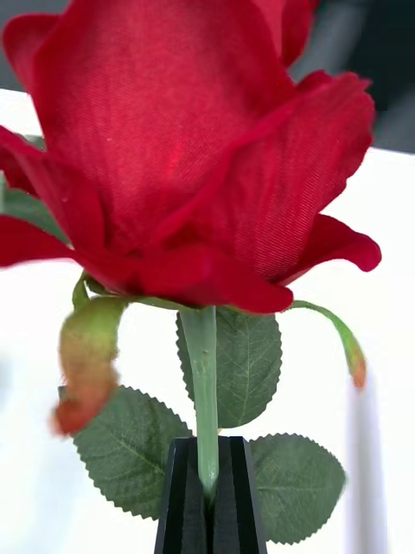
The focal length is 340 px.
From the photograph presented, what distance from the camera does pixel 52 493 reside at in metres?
0.23

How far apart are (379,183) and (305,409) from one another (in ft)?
0.73

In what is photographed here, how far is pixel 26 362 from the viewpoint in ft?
0.81

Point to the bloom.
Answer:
(190, 147)

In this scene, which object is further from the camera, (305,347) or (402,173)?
(402,173)

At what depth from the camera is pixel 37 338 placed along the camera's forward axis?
0.25 meters

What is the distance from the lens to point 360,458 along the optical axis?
258 millimetres

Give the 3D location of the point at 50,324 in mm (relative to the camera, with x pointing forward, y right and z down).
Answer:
(255, -115, 35)

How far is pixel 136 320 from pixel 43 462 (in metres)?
0.12

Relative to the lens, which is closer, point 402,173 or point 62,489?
point 62,489

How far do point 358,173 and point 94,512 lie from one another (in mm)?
356

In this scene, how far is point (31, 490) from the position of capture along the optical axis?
226 mm

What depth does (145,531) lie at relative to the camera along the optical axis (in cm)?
22.9

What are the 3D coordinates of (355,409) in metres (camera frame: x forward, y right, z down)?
(0.267, 0.121, 0.104)

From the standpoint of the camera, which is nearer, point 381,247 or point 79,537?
point 79,537

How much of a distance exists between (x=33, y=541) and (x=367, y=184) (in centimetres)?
38.9

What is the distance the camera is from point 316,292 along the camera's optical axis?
289 millimetres

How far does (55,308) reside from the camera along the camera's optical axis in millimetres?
259
